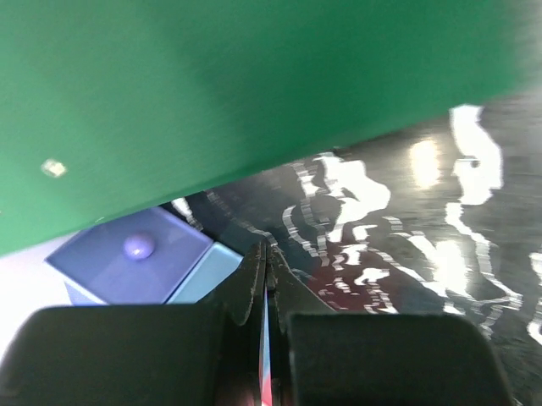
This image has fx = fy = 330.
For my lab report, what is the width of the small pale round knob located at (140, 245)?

1.9 cm

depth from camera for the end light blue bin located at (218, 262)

23.4 cm

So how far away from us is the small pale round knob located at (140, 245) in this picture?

21.4 cm

